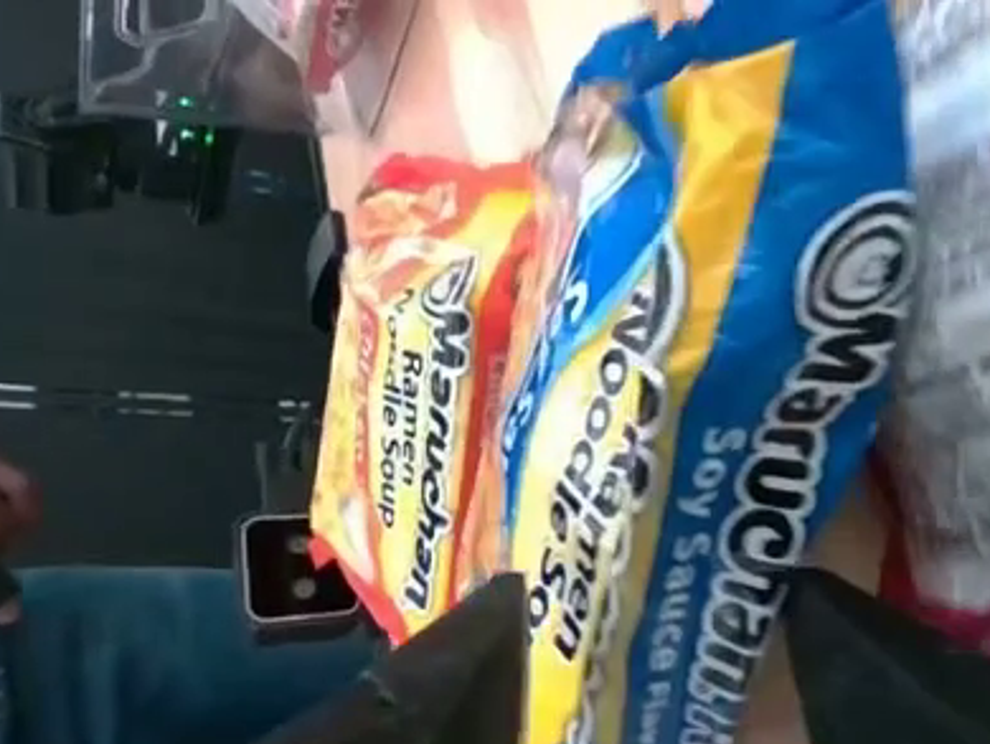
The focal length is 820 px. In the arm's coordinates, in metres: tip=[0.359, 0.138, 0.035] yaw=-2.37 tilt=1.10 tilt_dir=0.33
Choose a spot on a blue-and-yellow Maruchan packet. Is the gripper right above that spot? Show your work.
Blue-and-yellow Maruchan packet: at (709, 326)
Where the gripper would land: (654, 599)
Gap right in the picture ~ 0.021 m
Gap up in the picture ~ 0.033 m
Picture right, in the arm's axes = (cos(yaw), sin(yaw)) = (cos(-2.37), sin(-2.37)) = (-0.717, -0.697)
Picture up, in the arm's axes = (-sin(yaw), cos(yaw)) = (0.697, -0.717)
Move = gap right * picture right + gap up * picture up = 0.021 * (-0.717, -0.697) + 0.033 * (0.697, -0.717) = (0.008, -0.038) m
New position = tip + move = (0.359, 0.138) + (0.008, -0.038) = (0.367, 0.100) m
Distance to move = sqrt(0.008**2 + (-0.038)**2) = 0.039 m
Lined up (within 0.02 m)? 0.039 >= 0.02, so no
